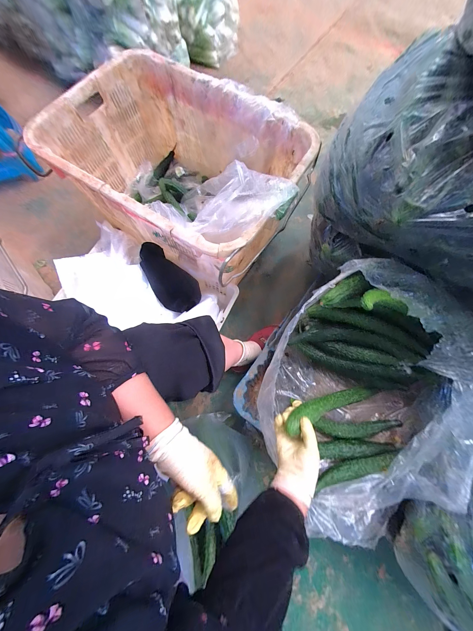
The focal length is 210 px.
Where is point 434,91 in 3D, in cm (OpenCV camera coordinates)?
(30.4, -34.2, 31.7)

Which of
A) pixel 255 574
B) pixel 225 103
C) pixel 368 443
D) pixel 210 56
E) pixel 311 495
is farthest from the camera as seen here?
pixel 210 56

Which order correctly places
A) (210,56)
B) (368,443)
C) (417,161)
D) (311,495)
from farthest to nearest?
(210,56) → (368,443) → (311,495) → (417,161)

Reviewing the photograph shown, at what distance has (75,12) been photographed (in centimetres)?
69.9

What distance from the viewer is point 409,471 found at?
17.67 inches

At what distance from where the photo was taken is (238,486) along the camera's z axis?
33.7 cm

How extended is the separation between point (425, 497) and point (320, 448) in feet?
0.666

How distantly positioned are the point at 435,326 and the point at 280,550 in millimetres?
455

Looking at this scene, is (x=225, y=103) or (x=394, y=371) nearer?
(x=394, y=371)

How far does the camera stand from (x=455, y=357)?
0.403m

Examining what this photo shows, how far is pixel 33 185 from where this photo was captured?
35.26 inches

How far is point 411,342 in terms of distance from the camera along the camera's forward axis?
0.479 m

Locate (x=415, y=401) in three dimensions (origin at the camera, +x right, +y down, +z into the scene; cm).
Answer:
(46.8, 22.4, 54.6)

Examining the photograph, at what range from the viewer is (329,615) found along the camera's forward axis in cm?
57.2

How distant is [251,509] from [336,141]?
70.5 cm

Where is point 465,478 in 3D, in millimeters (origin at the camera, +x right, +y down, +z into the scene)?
(405, 288, 368)

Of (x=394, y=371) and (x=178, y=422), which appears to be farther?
(x=394, y=371)

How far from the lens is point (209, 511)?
258mm

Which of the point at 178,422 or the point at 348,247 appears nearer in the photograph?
the point at 178,422

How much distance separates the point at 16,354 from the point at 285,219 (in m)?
0.593

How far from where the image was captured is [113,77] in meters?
0.609

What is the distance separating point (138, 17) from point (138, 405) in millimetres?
1129

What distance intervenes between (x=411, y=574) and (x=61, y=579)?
2.275ft
